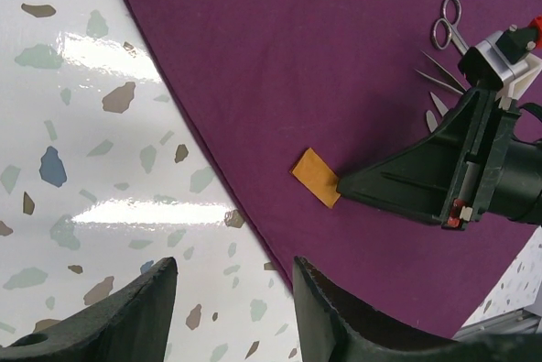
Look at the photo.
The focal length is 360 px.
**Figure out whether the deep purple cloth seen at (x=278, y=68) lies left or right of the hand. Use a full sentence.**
In the photo, the deep purple cloth seen at (x=278, y=68) is found to the right of the gripper.

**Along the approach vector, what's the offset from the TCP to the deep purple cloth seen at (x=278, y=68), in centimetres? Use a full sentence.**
The fingertips would draw even with the deep purple cloth seen at (x=278, y=68) after a forward move of 15.3 centimetres.

